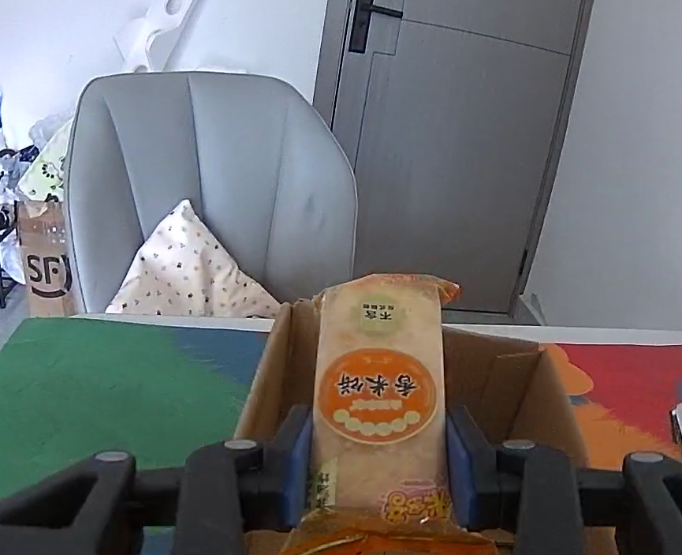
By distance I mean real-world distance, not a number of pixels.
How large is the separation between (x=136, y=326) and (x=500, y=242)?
1.75m

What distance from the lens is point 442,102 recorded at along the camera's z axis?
1800mm

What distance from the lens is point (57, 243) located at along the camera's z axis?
1500 mm

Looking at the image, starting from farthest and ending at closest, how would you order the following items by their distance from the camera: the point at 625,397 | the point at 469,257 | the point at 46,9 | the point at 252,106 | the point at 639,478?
the point at 469,257 → the point at 46,9 → the point at 252,106 → the point at 625,397 → the point at 639,478

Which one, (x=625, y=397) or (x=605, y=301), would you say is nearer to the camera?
(x=625, y=397)

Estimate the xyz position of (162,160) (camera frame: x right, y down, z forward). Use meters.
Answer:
(-0.253, -0.163, 0.790)

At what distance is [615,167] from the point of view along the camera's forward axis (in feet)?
5.08

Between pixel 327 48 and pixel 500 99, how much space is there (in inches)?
23.09

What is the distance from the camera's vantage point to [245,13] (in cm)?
161.7

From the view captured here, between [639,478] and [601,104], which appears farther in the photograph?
[601,104]

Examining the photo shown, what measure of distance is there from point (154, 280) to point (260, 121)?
30.2cm

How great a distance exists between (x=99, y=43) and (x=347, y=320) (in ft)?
5.82

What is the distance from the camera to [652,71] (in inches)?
54.02

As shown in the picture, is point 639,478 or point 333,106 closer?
point 639,478

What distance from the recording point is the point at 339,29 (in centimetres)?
166.9

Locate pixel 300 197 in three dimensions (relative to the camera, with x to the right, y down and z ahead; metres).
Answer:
(-0.063, -0.123, 0.900)

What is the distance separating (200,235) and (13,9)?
134.8 cm

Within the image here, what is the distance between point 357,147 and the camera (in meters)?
1.84

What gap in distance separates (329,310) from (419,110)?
5.732 ft

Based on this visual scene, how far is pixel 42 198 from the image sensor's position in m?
1.42

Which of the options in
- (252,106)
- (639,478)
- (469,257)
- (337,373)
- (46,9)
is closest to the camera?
(639,478)

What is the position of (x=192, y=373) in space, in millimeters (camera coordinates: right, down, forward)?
(-109, 70, 417)

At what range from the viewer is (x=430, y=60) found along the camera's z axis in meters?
1.74
